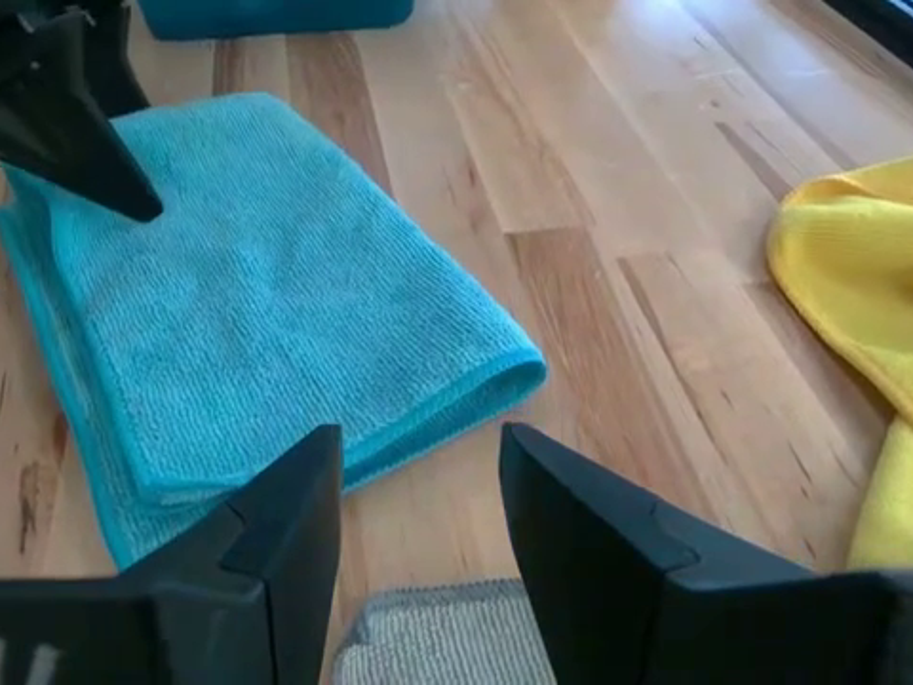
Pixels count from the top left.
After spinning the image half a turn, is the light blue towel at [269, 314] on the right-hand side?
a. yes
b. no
a. yes

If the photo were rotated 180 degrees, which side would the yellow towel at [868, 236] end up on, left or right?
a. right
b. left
b. left

